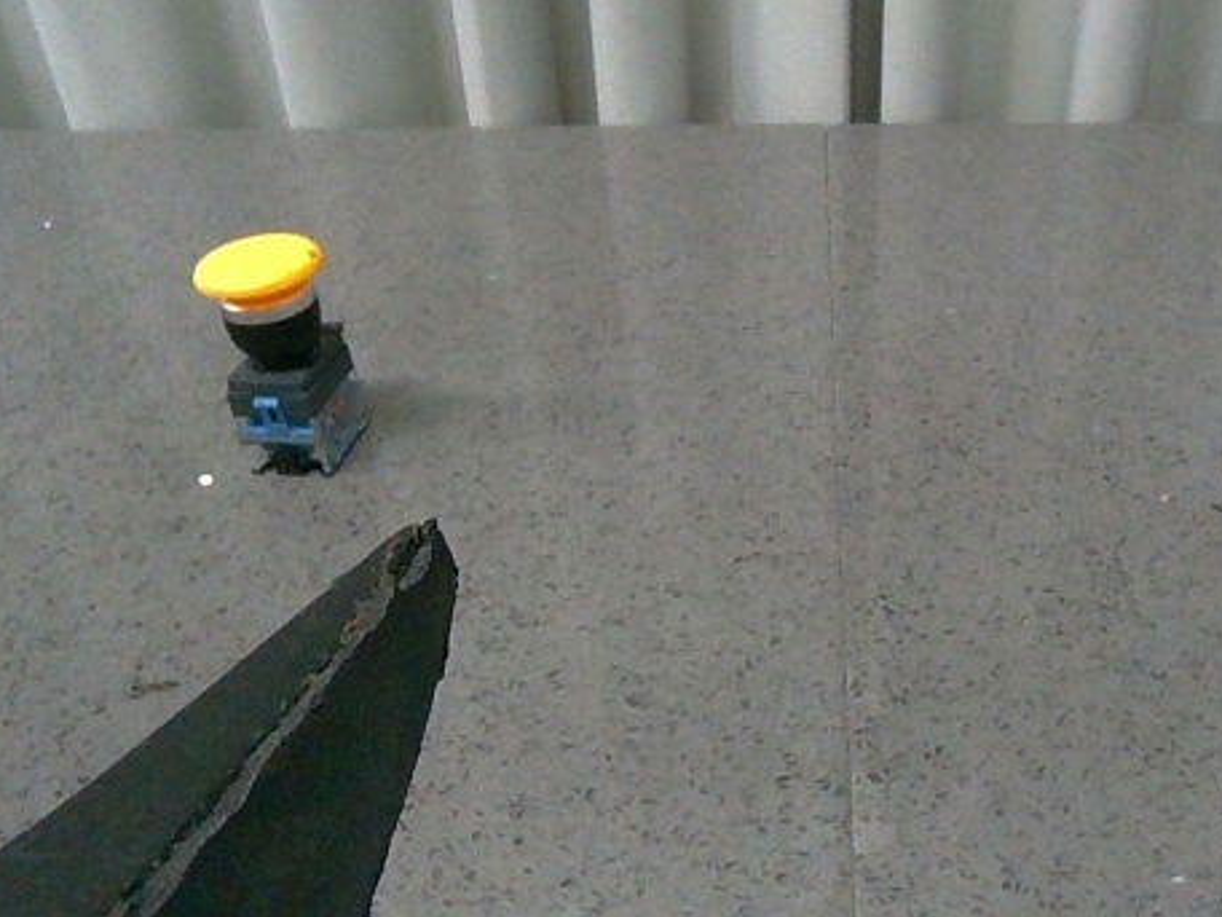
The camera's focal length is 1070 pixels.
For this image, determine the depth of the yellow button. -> ~0.332 m.
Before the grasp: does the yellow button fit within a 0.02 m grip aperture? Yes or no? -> No.
